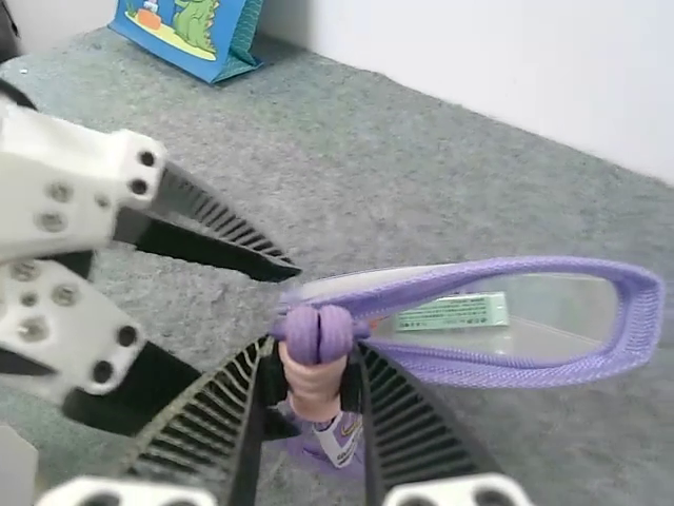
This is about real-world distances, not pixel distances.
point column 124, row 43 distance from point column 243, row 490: 0.674 m.
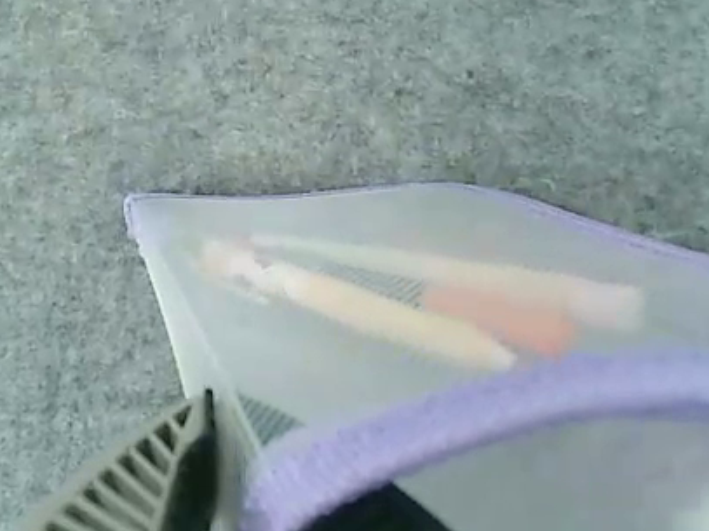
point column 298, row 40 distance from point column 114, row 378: 0.150 m.
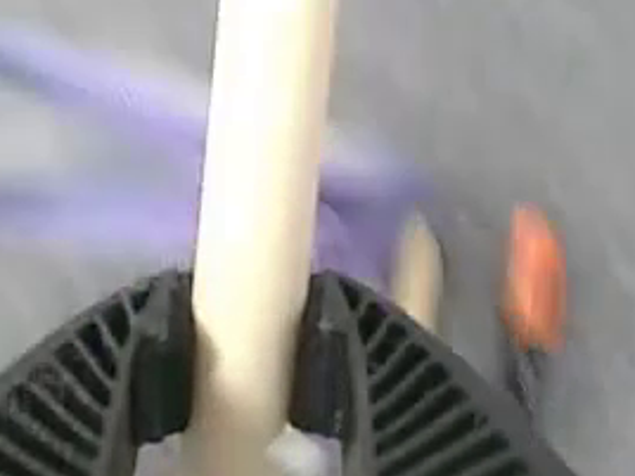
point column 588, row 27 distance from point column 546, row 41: 0.019 m.
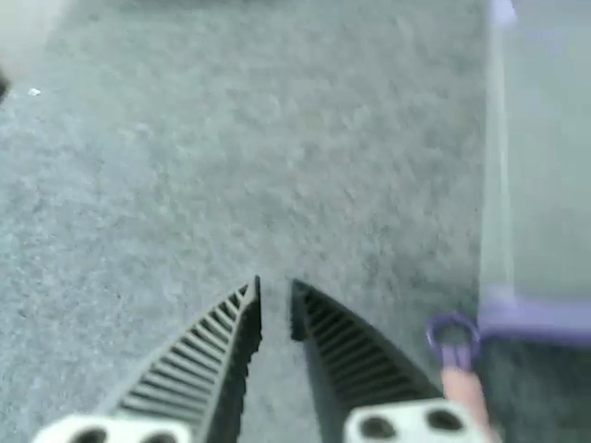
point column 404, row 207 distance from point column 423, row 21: 0.134 m.
